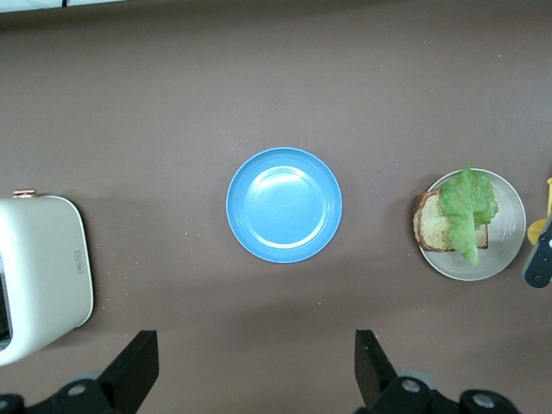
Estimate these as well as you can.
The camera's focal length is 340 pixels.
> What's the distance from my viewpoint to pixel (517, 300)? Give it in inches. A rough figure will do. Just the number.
24
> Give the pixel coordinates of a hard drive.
Not in frame.
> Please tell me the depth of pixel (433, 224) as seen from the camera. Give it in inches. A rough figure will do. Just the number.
22
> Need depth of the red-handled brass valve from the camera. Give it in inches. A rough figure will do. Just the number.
Not in view.
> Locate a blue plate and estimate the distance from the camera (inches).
(285, 204), 23 inches
